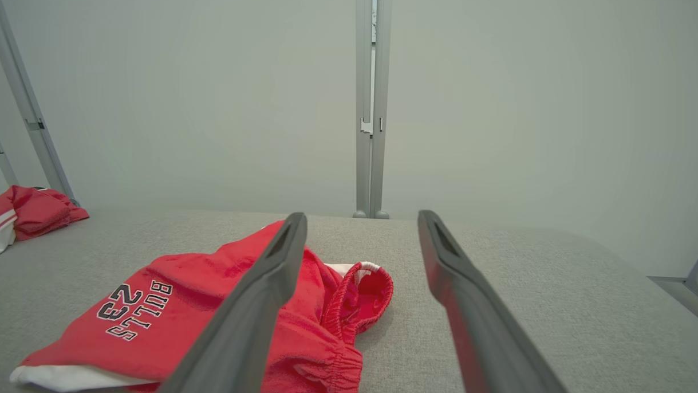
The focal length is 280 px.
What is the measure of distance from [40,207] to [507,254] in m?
0.750

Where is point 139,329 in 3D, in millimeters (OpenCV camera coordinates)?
(-185, 118, 243)

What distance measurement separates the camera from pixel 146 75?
739mm

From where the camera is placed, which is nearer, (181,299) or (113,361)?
(113,361)

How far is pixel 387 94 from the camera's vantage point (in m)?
0.697

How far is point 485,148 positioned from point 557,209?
0.272 meters

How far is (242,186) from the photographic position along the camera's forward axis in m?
0.831

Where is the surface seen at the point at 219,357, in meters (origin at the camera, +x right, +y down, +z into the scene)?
(-0.027, 0.033, 0.057)

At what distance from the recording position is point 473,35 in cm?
62.4

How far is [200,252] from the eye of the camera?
391 mm

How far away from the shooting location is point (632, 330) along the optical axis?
0.896ft

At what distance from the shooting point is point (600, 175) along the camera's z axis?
2.297ft

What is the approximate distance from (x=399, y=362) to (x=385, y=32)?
2.168ft

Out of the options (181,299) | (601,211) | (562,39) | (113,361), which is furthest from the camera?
(601,211)

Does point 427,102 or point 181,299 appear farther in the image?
point 427,102

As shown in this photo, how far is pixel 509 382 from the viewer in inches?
2.08

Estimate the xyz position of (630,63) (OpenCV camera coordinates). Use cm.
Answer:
(63.7, -30.1, 59.8)

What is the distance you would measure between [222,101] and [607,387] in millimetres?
865

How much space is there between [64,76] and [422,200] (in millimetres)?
1071

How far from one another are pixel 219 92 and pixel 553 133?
856 millimetres

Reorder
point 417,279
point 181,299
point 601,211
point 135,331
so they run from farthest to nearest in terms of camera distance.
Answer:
point 601,211
point 417,279
point 181,299
point 135,331

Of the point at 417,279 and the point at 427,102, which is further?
the point at 427,102

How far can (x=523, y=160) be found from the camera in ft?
2.338
